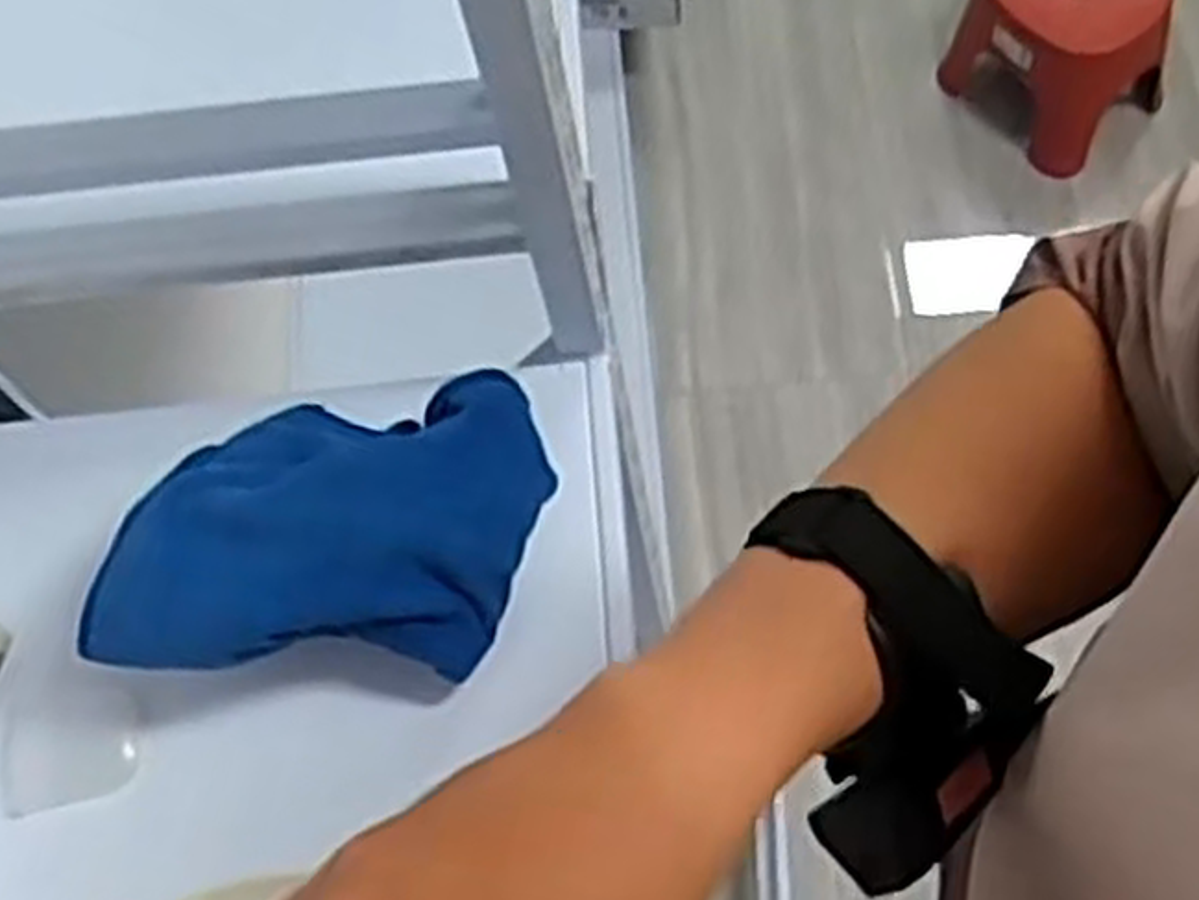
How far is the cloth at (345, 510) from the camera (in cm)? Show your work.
Endpoints: (116, 528), (535, 528)
Actual span ≈ 18.4 cm
Span in the image = 535 − 116 = 419 px
Focal length ≈ 1430 px
Depth = focal length × actual span / span in the image = 1430 × 18.4 / 419 = 62.8 cm
